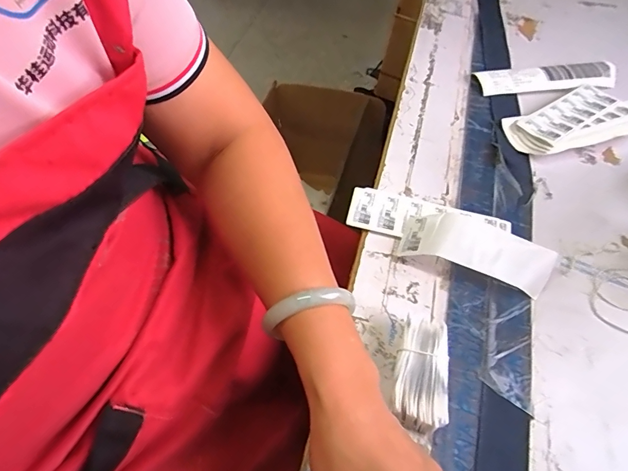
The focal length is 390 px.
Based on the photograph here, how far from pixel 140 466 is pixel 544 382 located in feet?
1.07

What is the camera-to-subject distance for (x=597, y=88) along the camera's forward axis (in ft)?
1.76

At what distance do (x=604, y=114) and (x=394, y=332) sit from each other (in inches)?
15.73

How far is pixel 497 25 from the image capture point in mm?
659

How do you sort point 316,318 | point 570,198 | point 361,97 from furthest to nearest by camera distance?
1. point 361,97
2. point 570,198
3. point 316,318

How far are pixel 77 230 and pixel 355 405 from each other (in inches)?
7.61

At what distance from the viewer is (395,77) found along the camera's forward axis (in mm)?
1030

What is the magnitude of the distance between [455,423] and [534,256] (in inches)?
6.80

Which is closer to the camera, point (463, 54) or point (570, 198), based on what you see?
point (570, 198)

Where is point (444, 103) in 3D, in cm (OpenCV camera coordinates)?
(17.5, -17.8, 53.6)

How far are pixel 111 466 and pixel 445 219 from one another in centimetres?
34.3

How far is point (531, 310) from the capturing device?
36.6 cm

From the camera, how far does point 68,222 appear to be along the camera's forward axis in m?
0.21

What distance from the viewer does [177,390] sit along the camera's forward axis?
0.908 ft

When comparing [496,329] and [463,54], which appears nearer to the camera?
[496,329]

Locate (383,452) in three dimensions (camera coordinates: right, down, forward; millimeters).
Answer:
(39, 124, 225)

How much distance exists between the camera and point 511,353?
1.128ft

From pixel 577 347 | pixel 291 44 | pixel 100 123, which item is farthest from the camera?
pixel 291 44

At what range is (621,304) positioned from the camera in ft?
1.24

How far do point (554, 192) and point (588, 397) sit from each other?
0.22 m

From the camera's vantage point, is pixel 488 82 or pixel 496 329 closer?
pixel 496 329

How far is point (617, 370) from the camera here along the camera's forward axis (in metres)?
0.34

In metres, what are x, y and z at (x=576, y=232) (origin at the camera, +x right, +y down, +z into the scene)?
(0.272, -0.003, 0.420)
